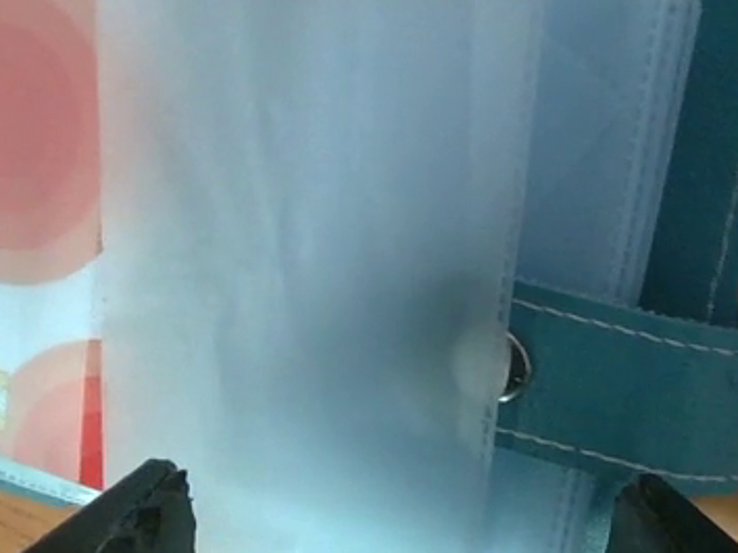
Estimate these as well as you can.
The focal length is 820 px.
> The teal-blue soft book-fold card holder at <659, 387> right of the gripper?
yes
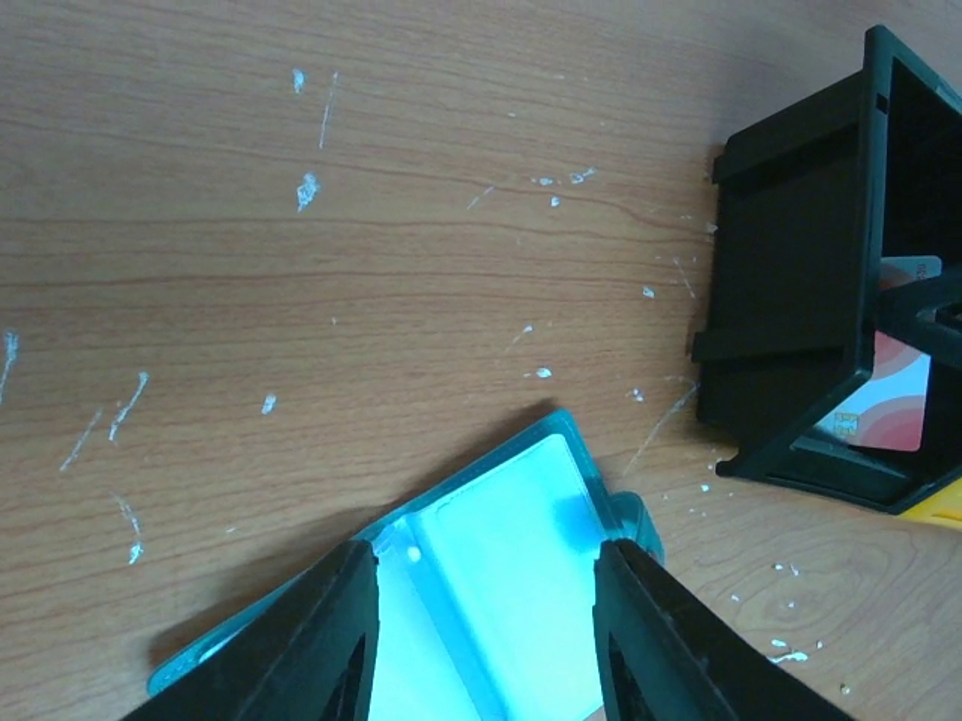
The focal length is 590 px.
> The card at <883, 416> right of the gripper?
yes
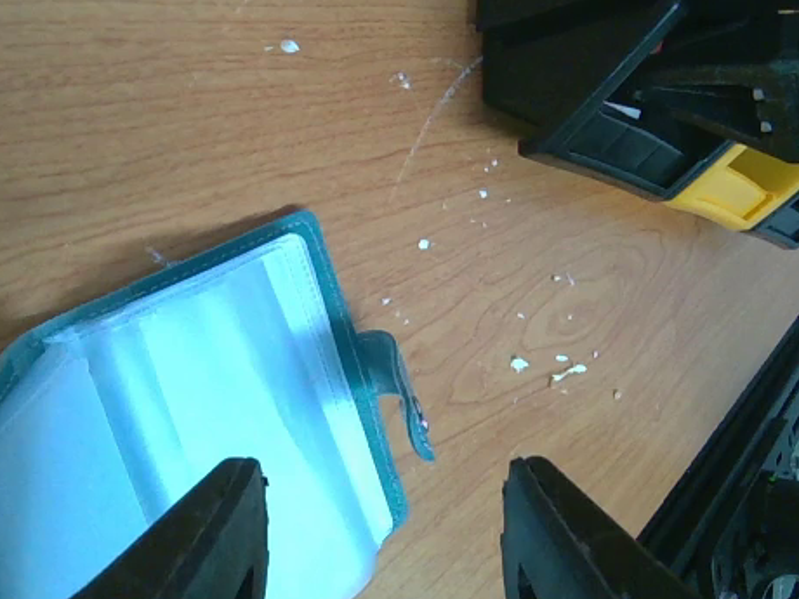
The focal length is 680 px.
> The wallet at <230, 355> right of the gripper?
no
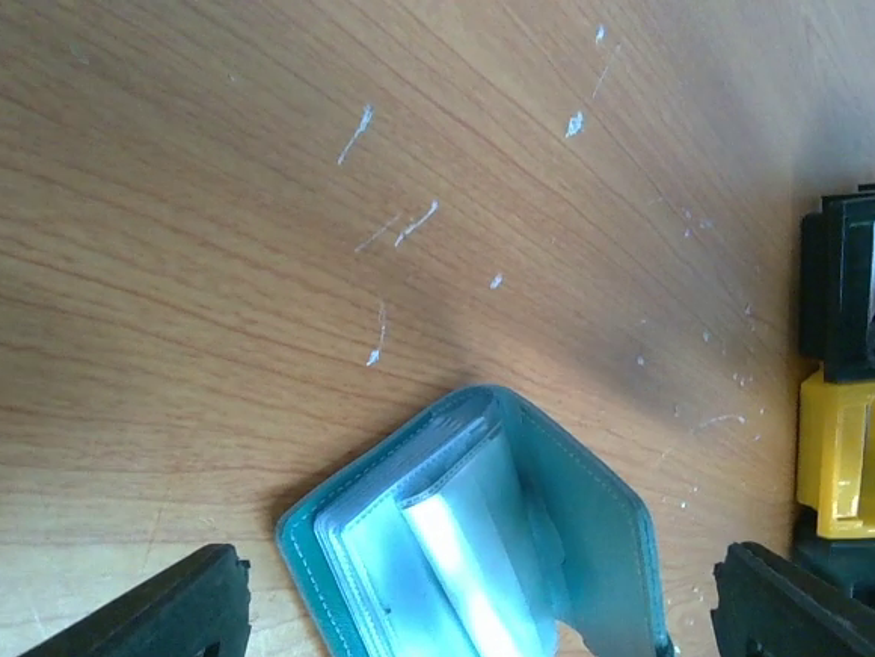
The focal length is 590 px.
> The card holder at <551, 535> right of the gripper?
yes
